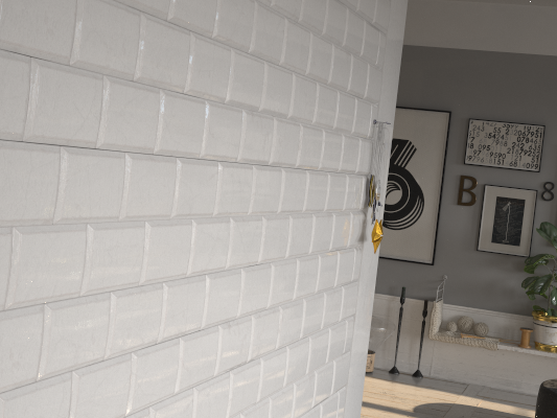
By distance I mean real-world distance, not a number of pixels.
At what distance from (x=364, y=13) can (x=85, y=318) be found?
1.60 m

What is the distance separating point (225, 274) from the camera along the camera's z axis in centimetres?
206

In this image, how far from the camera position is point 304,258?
257 centimetres

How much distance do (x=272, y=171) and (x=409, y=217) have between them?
207 inches

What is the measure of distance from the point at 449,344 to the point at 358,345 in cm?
424

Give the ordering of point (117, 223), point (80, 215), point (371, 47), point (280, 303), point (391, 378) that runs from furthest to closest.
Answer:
1. point (391, 378)
2. point (371, 47)
3. point (280, 303)
4. point (117, 223)
5. point (80, 215)

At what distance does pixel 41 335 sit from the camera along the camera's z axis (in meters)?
1.42

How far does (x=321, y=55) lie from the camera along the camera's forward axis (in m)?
2.47

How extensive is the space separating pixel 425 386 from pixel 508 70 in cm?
253

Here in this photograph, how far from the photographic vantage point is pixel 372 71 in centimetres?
297

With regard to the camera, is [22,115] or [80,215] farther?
[80,215]

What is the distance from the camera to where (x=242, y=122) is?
2.05m

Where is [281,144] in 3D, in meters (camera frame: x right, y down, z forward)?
(0.01, -0.16, 2.27)

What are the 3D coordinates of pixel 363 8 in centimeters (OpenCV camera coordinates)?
(26, -61, 279)

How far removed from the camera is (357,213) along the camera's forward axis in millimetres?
3022

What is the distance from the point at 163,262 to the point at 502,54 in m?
5.86

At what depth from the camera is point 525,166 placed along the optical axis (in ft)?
23.1

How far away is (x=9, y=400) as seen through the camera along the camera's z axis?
137cm

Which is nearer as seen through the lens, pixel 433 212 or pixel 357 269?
pixel 357 269

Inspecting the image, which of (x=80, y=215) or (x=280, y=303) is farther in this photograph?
(x=280, y=303)

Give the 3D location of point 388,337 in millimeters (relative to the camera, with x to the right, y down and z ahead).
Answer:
(858, 999, 7189)

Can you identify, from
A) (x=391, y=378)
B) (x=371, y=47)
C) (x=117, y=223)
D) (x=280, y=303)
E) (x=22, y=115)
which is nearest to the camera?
(x=22, y=115)

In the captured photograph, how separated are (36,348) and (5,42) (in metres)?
0.46
